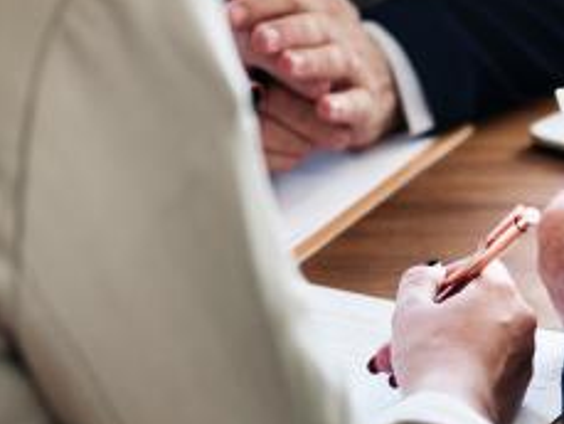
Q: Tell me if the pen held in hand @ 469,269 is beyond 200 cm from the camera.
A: No.
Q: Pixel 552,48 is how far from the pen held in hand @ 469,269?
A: Around 42.0 cm.
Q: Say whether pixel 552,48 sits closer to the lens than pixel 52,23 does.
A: No.
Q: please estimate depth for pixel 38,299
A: Around 88.7 cm.
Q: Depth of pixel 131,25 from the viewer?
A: Around 86.8 cm.
